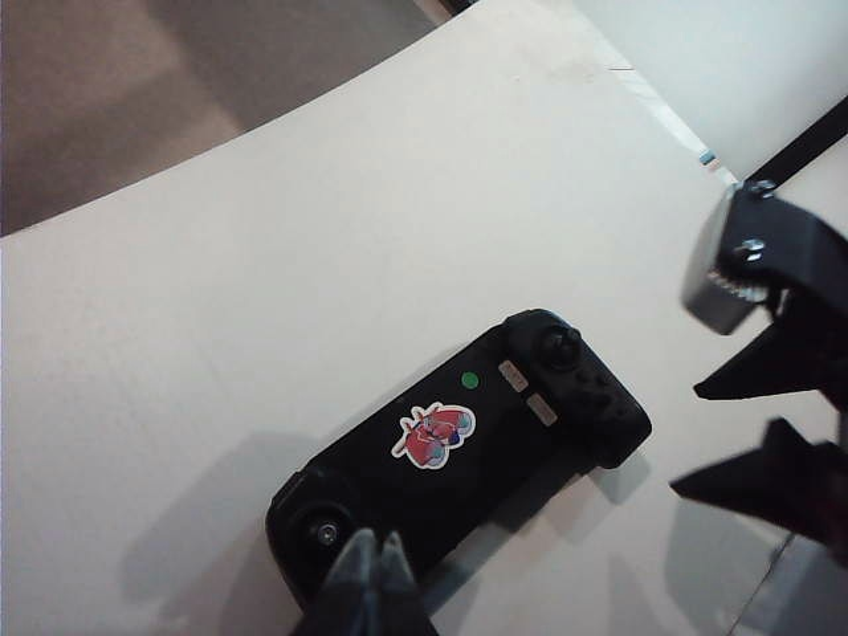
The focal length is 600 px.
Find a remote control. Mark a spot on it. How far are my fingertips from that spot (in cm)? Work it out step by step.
Where the fingertips would meet: pixel (376, 561), depth ≈ 9.5 cm
Remote control: pixel (425, 469), depth ≈ 32.2 cm
Forward = object depth − fingertip depth = 32.2 − 9.5 = 22.7 cm
Right of the fingertips ≈ 0.4 cm
Down from the fingertips ≈ 4.2 cm
Distance = √(forward² + right² + down²) = √(22.7² + 0.4² + 4.2²) = 23.1 cm
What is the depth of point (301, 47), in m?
1.484
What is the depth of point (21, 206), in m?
1.121
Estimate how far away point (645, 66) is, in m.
1.358
